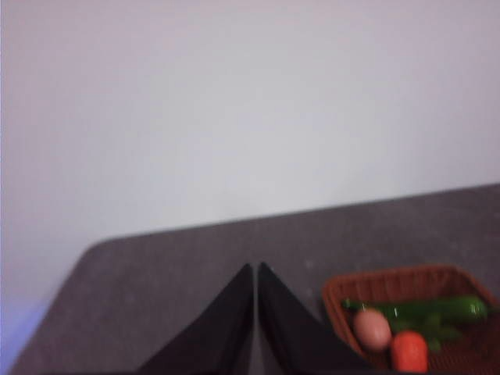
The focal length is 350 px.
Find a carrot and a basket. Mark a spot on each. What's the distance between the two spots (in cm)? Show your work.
Carrot: at (408, 345), depth ≈ 39.0 cm
Basket: at (473, 355), depth ≈ 42.0 cm
Difference across the image ≈ 9.3 cm
Depth difference = 42.0 - 39.0 = 3.0 cm
Straight-line distance = √(difference across the image² + depth difference²) = √(9.3² + 3.0²) = 9.8 cm
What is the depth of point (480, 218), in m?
0.726
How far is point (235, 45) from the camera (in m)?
0.675
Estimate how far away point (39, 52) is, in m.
0.642
